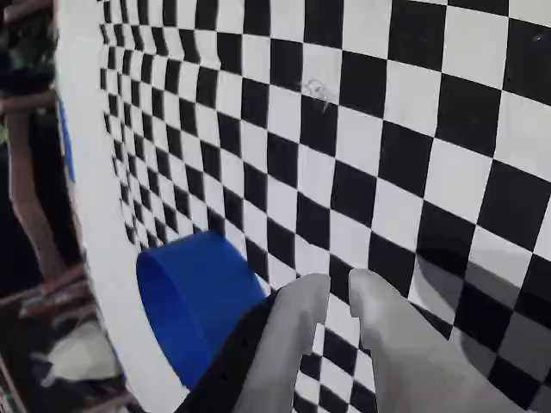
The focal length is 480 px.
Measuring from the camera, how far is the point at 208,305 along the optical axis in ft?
0.724

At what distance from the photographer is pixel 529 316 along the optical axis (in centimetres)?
12.3

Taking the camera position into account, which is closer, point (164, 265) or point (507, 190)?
point (507, 190)

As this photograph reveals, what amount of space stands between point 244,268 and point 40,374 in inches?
49.21

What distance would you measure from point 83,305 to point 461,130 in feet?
4.657

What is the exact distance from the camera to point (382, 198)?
0.158 metres

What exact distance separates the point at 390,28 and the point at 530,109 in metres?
0.051

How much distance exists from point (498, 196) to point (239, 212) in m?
0.140

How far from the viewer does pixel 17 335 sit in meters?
1.082

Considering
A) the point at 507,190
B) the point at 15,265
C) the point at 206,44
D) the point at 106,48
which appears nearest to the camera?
the point at 507,190

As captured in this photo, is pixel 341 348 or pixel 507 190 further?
pixel 341 348

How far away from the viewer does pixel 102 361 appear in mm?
1186

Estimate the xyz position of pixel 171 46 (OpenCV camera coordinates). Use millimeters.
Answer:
(-77, -88, 243)

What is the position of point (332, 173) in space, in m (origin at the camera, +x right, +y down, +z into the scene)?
(0.008, -0.011, 0.173)

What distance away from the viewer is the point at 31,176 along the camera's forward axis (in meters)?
0.712

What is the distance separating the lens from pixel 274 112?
0.621ft

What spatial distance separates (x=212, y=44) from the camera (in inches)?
8.28

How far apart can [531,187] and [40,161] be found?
2.927ft

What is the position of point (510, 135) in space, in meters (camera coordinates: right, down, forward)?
(0.054, -0.018, 0.115)

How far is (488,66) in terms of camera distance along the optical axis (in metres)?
0.114

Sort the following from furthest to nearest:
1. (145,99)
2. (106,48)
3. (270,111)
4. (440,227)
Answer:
1. (106,48)
2. (145,99)
3. (270,111)
4. (440,227)

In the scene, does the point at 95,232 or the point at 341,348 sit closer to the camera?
the point at 341,348

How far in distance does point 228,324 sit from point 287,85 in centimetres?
11.8
